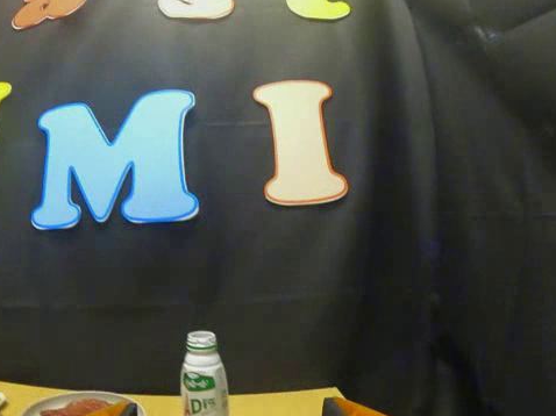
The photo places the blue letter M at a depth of 27 in.
